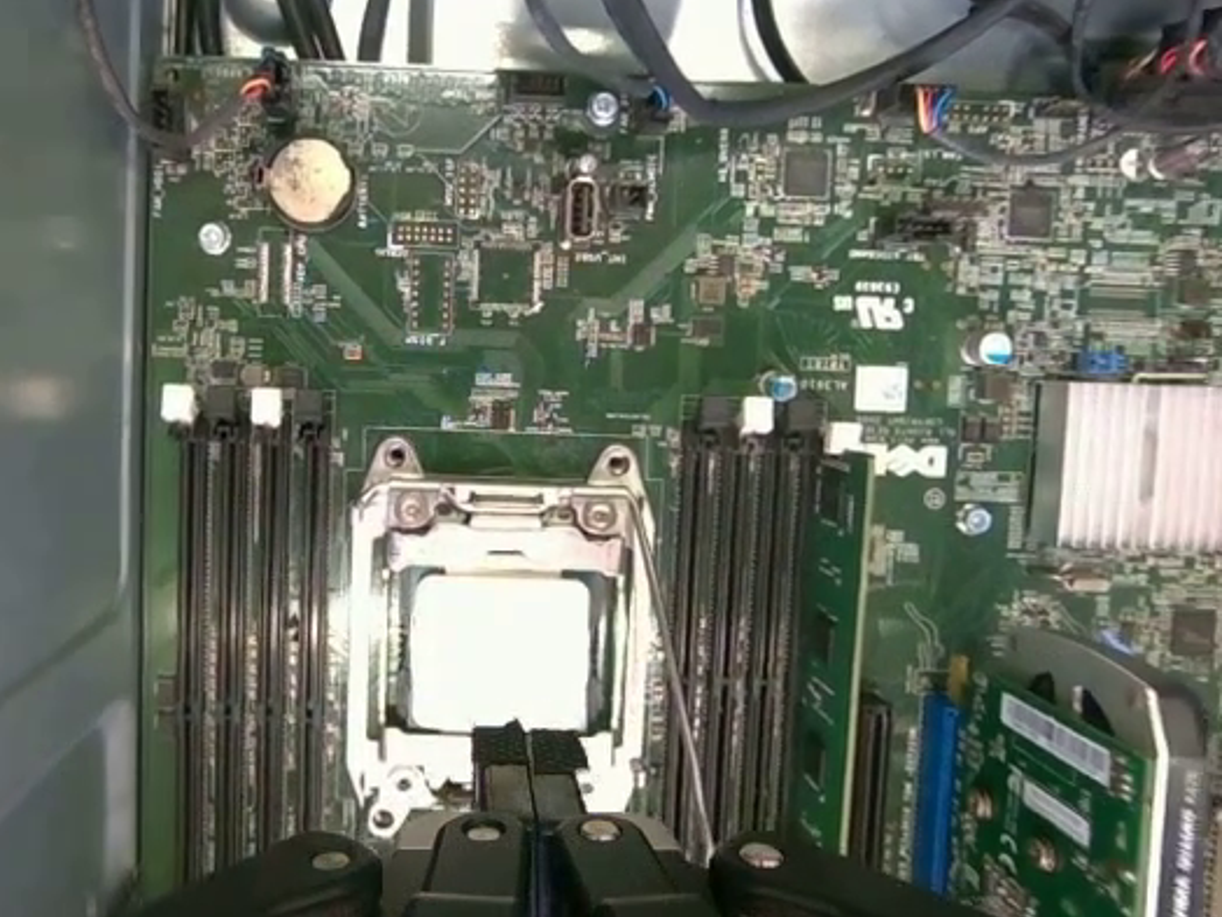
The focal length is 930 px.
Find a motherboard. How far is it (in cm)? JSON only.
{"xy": [546, 376], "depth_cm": 23.5}
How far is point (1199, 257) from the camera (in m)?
0.24
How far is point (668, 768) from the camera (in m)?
0.24
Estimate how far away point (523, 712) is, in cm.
23.2
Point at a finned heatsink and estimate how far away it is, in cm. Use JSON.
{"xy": [1125, 449], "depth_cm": 22.7}
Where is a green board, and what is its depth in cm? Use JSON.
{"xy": [441, 318], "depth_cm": 23.3}
